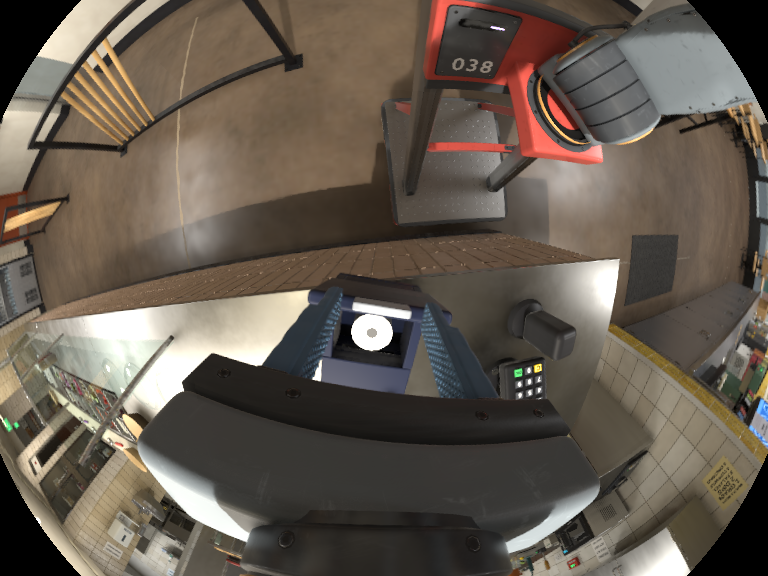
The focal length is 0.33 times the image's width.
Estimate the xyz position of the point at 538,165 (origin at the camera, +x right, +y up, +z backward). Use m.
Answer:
(0.877, 0.695, -1.126)

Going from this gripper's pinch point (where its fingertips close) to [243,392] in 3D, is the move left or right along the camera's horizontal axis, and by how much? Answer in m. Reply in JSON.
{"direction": "left", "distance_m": 0.039}

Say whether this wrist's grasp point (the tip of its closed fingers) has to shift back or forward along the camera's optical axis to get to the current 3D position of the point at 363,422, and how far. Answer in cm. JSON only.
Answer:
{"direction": "back", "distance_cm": 14.7}

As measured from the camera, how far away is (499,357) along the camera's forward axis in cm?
48.0

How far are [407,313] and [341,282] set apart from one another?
118 mm

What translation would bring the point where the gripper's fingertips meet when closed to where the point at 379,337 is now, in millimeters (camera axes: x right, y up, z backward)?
(-6, -56, -161)

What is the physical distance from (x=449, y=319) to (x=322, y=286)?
12.9 centimetres

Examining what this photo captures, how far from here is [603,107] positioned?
0.153m

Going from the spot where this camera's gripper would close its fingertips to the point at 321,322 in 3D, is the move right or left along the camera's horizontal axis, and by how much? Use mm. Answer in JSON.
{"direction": "left", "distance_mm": 34}

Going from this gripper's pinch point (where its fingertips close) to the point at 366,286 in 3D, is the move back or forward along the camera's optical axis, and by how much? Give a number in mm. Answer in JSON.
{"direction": "forward", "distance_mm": 94}

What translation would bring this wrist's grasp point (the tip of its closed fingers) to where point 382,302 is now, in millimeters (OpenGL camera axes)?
(0, 4, -14)

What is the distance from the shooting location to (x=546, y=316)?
39.0 centimetres

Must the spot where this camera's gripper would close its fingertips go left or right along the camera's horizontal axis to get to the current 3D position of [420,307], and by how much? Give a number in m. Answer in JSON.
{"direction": "right", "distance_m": 0.035}

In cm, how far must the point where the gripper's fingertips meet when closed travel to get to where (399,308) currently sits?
1.4

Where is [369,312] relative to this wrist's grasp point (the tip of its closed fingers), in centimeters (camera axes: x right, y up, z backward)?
(-1.1, -0.3, -0.1)

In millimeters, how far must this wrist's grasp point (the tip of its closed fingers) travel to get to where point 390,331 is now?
165

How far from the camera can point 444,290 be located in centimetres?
43.6

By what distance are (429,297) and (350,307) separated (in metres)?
0.112

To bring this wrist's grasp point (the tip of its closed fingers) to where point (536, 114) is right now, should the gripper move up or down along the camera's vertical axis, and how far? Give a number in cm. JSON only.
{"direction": "up", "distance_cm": 27.0}

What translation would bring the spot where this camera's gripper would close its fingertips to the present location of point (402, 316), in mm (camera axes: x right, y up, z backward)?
(17, -7, -1)
